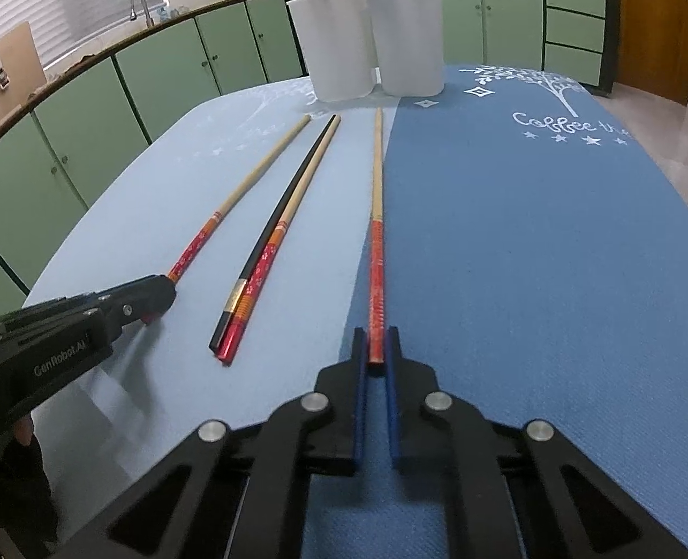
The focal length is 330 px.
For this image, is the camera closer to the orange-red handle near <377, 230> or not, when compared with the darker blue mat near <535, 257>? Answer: No.
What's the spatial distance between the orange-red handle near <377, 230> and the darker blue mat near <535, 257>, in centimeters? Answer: 8.2
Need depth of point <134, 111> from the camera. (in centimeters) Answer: 112.1
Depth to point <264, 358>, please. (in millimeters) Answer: 140
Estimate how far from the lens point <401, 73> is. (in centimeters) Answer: 27.5
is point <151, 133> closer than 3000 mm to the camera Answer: Yes.
